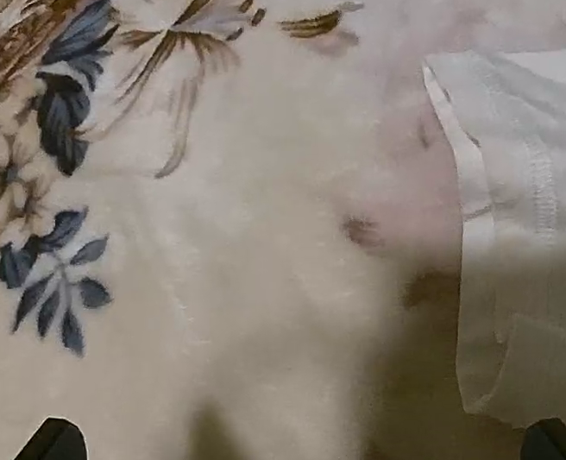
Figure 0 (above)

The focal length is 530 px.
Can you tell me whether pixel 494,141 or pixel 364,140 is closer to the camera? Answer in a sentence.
Comparing pixel 494,141 and pixel 364,140, the smaller distance from the camera belongs to pixel 494,141.
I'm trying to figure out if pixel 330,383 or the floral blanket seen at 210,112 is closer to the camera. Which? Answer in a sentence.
The nearer to the camera, of pixel 330,383 and the floral blanket seen at 210,112, is pixel 330,383.
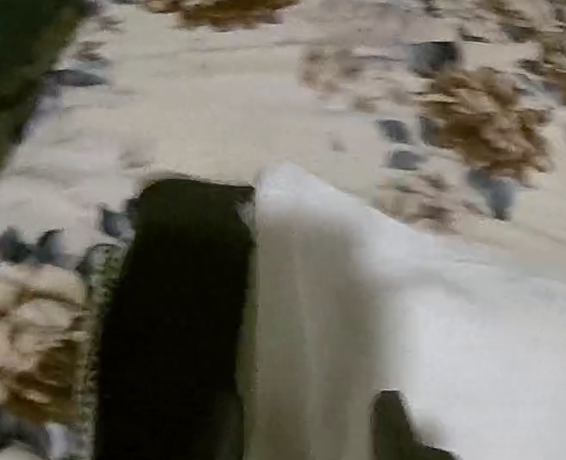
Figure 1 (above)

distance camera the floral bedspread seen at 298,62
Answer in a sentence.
The floral bedspread seen at 298,62 appears at a camera distance of 41.6 centimetres.
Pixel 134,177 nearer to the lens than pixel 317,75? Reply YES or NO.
YES
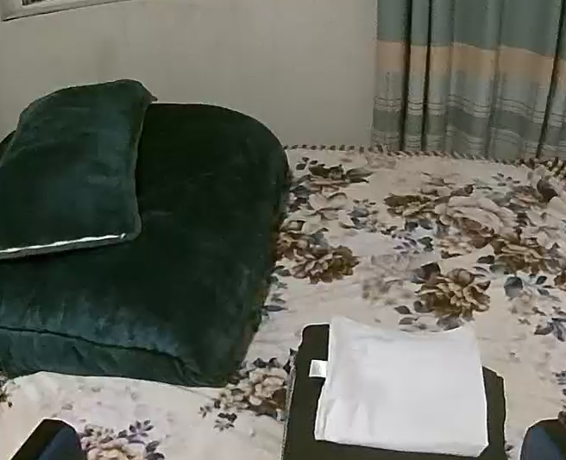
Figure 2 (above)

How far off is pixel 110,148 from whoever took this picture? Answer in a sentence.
In camera coordinates, pixel 110,148 has a depth of 125.9 centimetres.
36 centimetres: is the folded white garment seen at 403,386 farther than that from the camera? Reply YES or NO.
YES
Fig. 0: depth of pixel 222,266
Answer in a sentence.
Looking through the camera, pixel 222,266 is about 17.2 centimetres away.
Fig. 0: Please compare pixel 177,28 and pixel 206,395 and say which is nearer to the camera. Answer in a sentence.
Of the two, pixel 177,28 and pixel 206,395, the one nearest the camera is pixel 206,395.
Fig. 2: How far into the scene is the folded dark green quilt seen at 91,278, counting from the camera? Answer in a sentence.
The camera is separated from the folded dark green quilt seen at 91,278 by 101.5 centimetres.
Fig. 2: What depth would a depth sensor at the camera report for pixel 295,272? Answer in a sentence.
The estimated depth of pixel 295,272 from the camera is 124.8 centimetres.
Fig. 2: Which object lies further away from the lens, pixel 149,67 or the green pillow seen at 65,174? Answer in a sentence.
Looking at pixel 149,67 and the green pillow seen at 65,174, the one further back is pixel 149,67.
